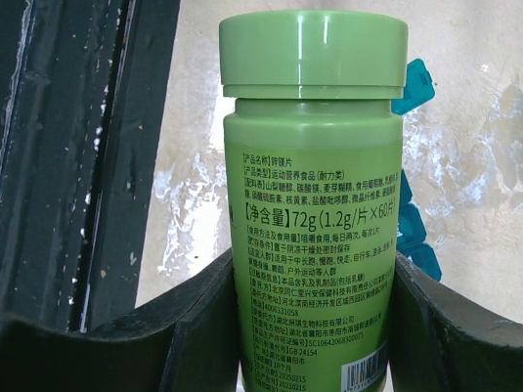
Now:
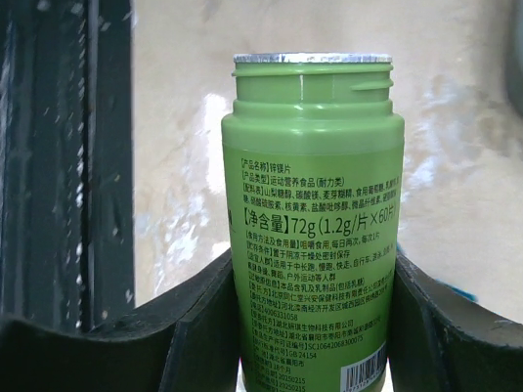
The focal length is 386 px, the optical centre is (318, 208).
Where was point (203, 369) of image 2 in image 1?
on the gripper
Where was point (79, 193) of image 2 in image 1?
[97, 136]
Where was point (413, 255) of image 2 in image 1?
[446, 274]
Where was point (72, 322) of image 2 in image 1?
[68, 277]
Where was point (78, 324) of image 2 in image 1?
[74, 280]
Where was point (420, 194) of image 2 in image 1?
[466, 211]
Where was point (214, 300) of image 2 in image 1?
on the gripper
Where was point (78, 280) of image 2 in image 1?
[81, 232]
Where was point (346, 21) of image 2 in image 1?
[424, 6]
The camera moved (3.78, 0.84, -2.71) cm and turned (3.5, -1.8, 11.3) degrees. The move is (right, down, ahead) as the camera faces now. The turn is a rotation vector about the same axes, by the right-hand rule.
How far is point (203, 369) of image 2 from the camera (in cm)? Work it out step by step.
Same point in image 1: it moves with the camera, so can't triangulate
Depth by eye: about 8.7 cm
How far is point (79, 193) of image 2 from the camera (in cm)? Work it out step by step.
Same point in image 1: (97, 136)
Lens distortion: small
Without the rotation = (97, 136) rotated by (-3.5, 1.8, -11.3) degrees = (107, 203)
Disparity in x = 107 - 79 = 28 px
Pixels from centre = 107 - 318 = -211 px
Depth = (focal length * move right - pixels from centre * move ahead) / disparity = (386 * 3.78 - (-211) * (-2.71)) / 28 = (1459.08 - 571.81) / 28 = 887.27 / 28 = 31.7 cm
